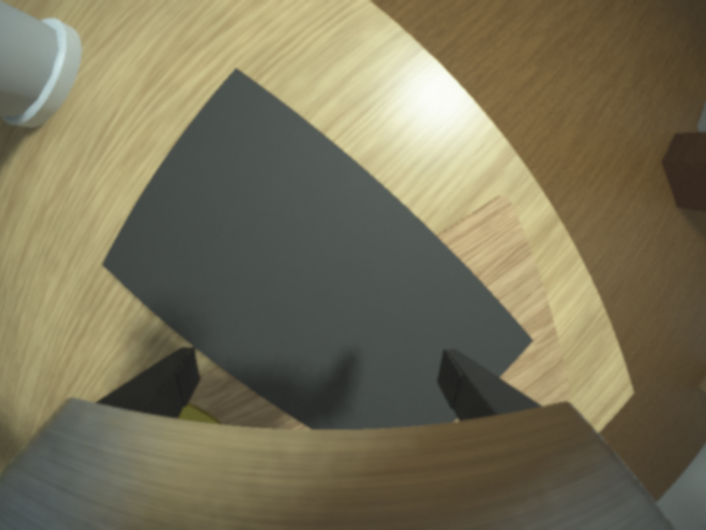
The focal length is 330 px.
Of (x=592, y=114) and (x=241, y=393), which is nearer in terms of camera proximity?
(x=241, y=393)

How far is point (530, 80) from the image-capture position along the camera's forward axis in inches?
31.70

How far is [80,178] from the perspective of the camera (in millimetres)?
167

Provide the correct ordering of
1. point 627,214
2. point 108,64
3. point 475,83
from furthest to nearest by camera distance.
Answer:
1. point 627,214
2. point 475,83
3. point 108,64

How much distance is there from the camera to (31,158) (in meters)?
0.155

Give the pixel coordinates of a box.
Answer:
(303,271)

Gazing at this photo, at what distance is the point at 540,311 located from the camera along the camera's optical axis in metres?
0.218

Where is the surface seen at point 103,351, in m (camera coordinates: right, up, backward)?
(-0.194, -0.069, -0.195)

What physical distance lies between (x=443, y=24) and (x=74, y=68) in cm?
95.1

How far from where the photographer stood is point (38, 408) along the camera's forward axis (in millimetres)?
202

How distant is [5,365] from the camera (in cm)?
18.8

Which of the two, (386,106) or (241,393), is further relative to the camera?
(241,393)

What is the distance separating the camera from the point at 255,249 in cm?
16.2

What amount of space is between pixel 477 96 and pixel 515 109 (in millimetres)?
134

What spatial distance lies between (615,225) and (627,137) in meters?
0.350

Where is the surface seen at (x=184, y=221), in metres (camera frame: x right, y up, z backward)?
(-0.088, 0.023, -0.154)

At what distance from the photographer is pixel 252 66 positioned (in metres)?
0.166

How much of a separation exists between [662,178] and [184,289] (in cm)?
168.1
